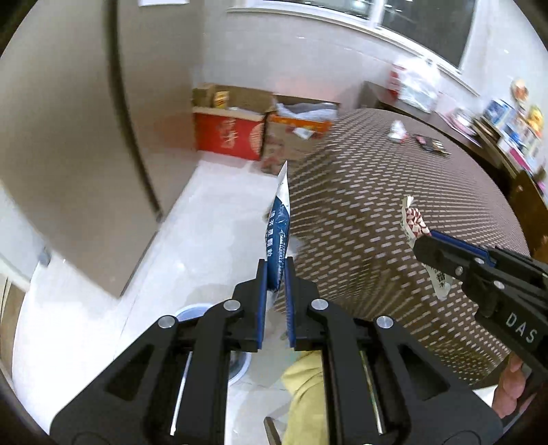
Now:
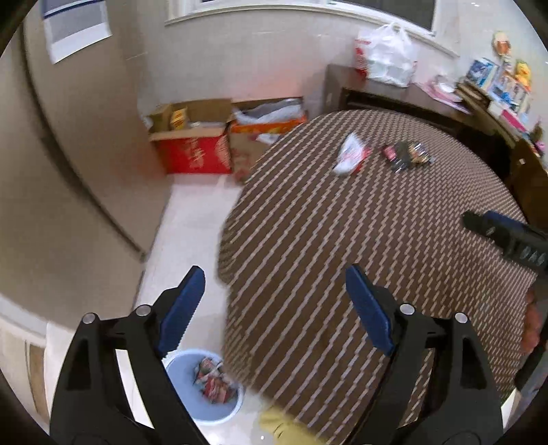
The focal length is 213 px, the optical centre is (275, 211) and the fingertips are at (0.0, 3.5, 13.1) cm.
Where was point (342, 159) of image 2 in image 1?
[393, 132]
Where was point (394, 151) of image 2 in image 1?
[424, 140]
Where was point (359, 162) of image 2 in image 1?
[403, 138]
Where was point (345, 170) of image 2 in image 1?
[395, 139]
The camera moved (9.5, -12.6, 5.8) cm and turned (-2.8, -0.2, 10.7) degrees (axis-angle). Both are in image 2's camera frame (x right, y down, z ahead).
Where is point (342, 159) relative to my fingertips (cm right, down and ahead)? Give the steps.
In image 1: (393, 132)
Lens distortion: too large to triangulate
Depth ≈ 24.5 cm
Right of the camera ≈ 8.1 cm
Down from the camera ≈ -6.4 cm
From the fingertips = (right, down, depth) - fingertips = (8.1, -6.4, 24.5) - (0.0, 3.5, 13.1) = (8.1, -9.9, 11.4) cm
Would the fingertips close on that exact spot? no
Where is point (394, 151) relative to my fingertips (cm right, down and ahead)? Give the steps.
In image 1: (424, 140)
Lens distortion: too large to triangulate
Depth ≈ 26.9 cm
Right of the camera ≈ 17.5 cm
Down from the camera ≈ -9.0 cm
From the fingertips = (right, down, depth) - fingertips = (17.5, -9.0, 26.9) - (0.0, 3.5, 13.1) = (17.5, -12.5, 13.8) cm
Would the fingertips close on that exact spot? no
